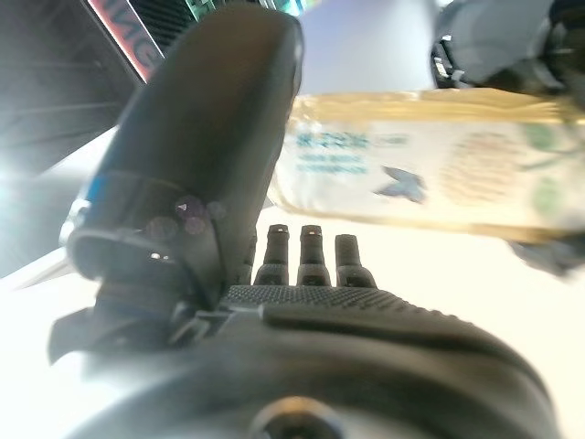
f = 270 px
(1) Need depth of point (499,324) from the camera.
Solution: About 28.9 cm from the camera.
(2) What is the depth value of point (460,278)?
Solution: Its depth is about 28.0 cm.
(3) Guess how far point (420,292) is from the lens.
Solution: About 29.7 cm from the camera.
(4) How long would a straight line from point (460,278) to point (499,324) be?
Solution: Straight line: 7.1 cm.
